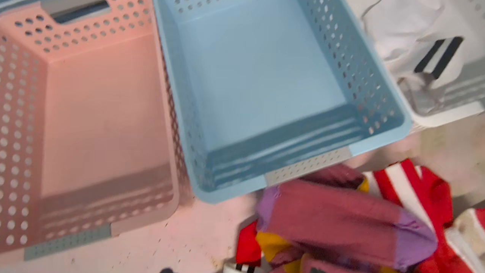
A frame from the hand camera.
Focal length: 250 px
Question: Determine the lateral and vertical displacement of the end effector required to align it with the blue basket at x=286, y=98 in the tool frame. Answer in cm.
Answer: Right: 5.6 centimeters, down: 3.4 centimeters.

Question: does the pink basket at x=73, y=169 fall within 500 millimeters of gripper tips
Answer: Yes.

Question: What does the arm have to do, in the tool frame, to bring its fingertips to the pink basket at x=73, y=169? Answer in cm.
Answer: Left: 22.3 centimeters, down: 11.0 centimeters, forward: 21.2 centimeters.

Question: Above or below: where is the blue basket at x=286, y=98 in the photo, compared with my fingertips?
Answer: Above.

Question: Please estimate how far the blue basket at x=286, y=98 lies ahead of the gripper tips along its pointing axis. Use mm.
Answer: 251 millimeters.

